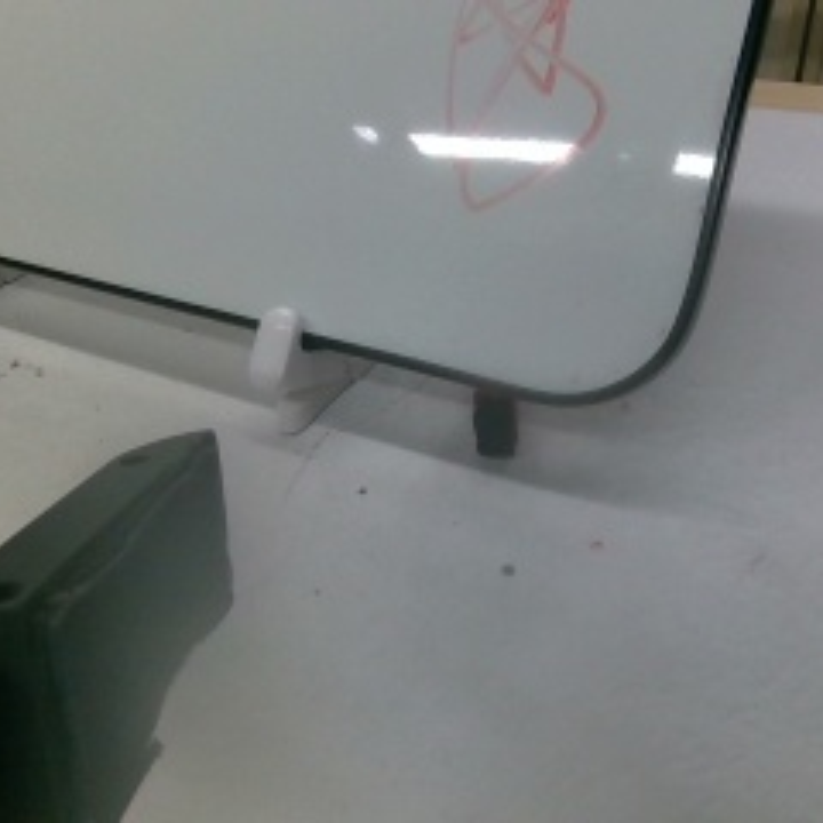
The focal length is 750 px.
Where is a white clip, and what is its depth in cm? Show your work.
Pixel: (300, 375)
Edges: (260, 328), (330, 403)
Apparent span = √((330 − 260)² + (403 − 328)²) = 103 px
Actual span ≈ 3.0 cm
Distance = focal length × actual span / apparent span = 750 × 3.0 / 103 = 21.8 cm
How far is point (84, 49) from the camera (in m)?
0.23
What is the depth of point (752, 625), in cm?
15.7
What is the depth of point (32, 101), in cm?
24.3
